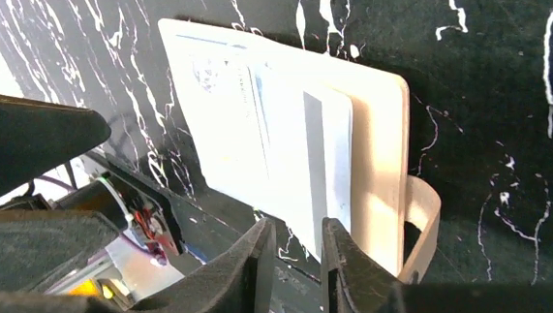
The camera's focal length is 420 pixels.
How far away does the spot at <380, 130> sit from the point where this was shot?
5.9 inches.
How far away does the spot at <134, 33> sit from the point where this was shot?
10.9 inches.
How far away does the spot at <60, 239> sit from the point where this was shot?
5.5 inches.
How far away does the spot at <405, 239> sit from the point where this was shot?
6.6 inches.
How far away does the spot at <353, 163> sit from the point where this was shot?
6.5 inches.
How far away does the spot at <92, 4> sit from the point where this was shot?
12.0 inches.
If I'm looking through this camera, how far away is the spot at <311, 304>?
11.0 inches.
